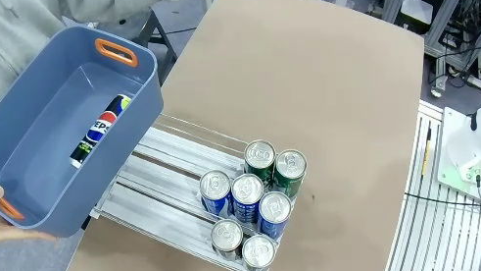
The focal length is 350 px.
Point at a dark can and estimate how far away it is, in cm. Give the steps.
Position in the image: (274, 206)
Opposite edges: (259, 209), (287, 220)
Span in the image = √((287 - 259)² + (220 - 209)²) = 30 px
True span ≈ 4.8 cm
Depth = focal length × true span / span in the image = 350 × 4.8 / 30 = 56.0 cm
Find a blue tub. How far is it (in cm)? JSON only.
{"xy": [20, 151], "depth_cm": 51.7}
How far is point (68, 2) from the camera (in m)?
0.56
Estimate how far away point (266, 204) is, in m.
0.54
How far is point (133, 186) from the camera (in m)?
0.72
